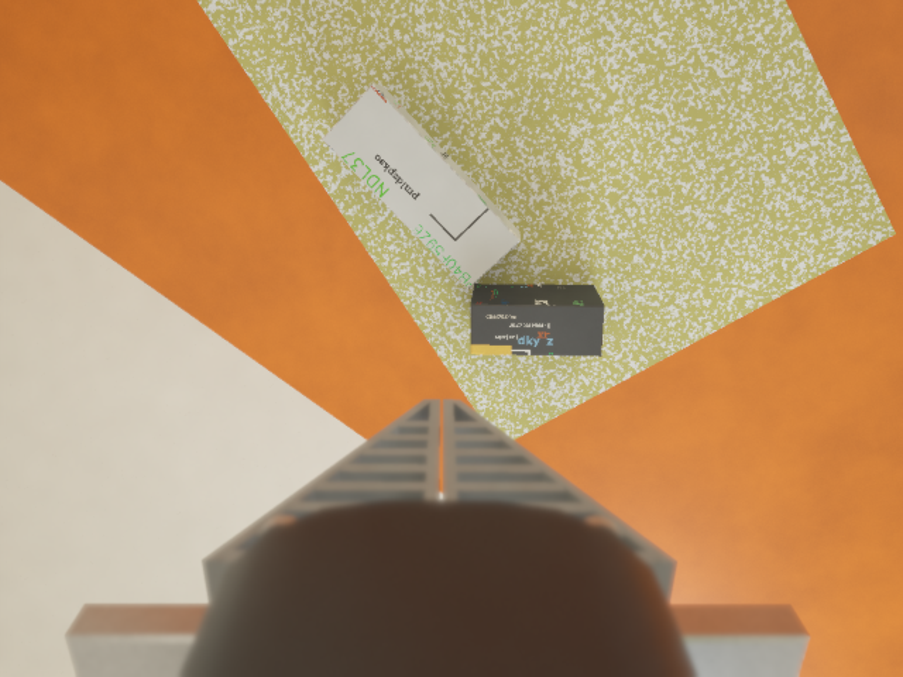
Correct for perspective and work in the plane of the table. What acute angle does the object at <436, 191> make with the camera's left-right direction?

about 46 degrees

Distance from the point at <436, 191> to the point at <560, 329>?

about 0.10 metres

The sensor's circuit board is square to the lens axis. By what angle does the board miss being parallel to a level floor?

about 19 degrees

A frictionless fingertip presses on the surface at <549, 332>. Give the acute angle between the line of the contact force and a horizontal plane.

about 90 degrees

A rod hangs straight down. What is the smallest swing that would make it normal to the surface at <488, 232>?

about 0 degrees

